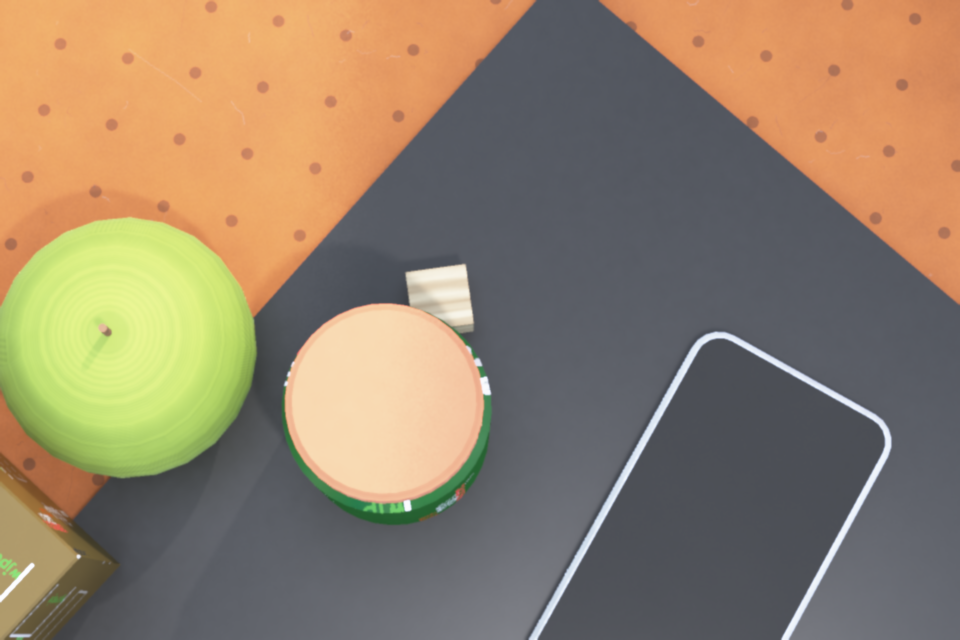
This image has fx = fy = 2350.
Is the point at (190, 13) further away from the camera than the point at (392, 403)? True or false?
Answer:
true
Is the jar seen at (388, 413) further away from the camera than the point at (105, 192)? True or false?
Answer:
false
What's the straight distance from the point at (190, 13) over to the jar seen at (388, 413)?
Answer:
I get 0.188 meters.
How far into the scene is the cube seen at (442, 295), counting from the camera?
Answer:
0.737 meters or so.
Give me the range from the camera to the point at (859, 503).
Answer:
Maybe 0.741 meters.
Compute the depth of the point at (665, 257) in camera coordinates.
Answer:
Approximately 0.759 meters.
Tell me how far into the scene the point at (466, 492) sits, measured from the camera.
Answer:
Around 0.748 meters.
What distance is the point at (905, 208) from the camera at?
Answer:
Roughly 0.764 meters.
